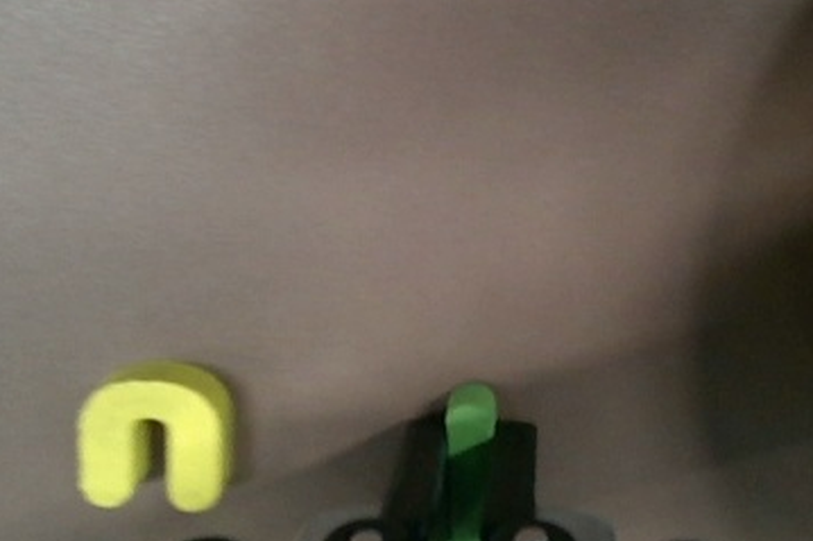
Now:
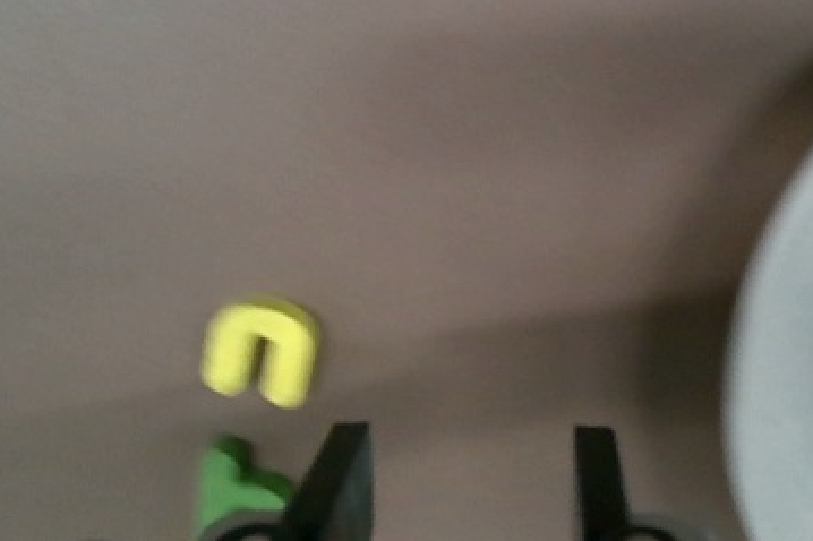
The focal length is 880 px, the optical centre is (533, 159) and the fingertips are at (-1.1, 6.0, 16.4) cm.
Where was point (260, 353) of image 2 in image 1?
[153, 443]
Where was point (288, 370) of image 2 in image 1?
[194, 460]
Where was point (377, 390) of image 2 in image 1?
[324, 469]
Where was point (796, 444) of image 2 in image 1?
out of view
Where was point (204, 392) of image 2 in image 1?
[82, 508]
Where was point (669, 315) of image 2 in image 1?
[717, 337]
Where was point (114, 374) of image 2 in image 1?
out of view
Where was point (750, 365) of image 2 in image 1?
out of view
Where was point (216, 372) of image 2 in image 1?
[95, 478]
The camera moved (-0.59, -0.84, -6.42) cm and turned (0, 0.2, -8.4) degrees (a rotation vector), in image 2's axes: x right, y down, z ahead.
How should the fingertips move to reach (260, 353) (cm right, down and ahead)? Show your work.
Match in image 1: (153, 443)
Lens distortion: small
With the camera's turn undone = (153, 443) rotated by (0, -0.2, 8.4) degrees = (112, 385)
Parallax in x = 112 − 260 = -148 px
Pixels from centre = 112 − 533 = -421 px
Depth = (focal length × move right − pixels from centre × move ahead) ÷ parallax = (880 × (-0.59) − (-421) × (-6.42)) ÷ (-148) = (-519.2 − 2702.82) ÷ (-148) = -3222.02 ÷ (-148) = 21.8 cm
Right of the camera = (x − centre x) × depth ÷ focal length = (260 − 533) × 21.8 ÷ 880 = -6.8 cm
Down from the camera = (y − centre y) × depth ÷ focal length = (353 − 159) × 21.8 ÷ 880 = 4.8 cm
From the fingertips = (right, down, depth) − fingertips = (-6.8, 4.8, 21.8) − (-1.1, 6.0, 16.4) = (-5.7, -1.2, 5.4) cm
Would closing now pinch that exact spot? no
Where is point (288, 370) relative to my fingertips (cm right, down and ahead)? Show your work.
Match in image 1: (194, 460)
Lens distortion: small
With the camera's turn undone = (194, 460) rotated by (0, -0.2, 8.4) degrees = (150, 407)
Parallax in x = 150 − 288 = -138 px
Pixels from centre = 150 − 533 = -383 px
Depth = (focal length × move right − pixels from centre × move ahead) ÷ parallax = (880 × (-0.59) − (-383) × (-6.42)) ÷ (-138) = (-519.2 − 2458.86) ÷ (-138) = -2978.06 ÷ (-138) = 21.6 cm
Right of the camera = (x − centre x) × depth ÷ focal length = (288 − 533) × 21.6 ÷ 880 = -6.0 cm
Down from the camera = (y − centre y) × depth ÷ focal length = (370 − 159) × 21.6 ÷ 880 = 5.2 cm
From the fingertips = (right, down, depth) − fingertips = (-6.0, 5.2, 21.6) − (-1.1, 6.0, 16.4) = (-4.9, -0.8, 5.2) cm
Would closing now pinch that exact spot? no
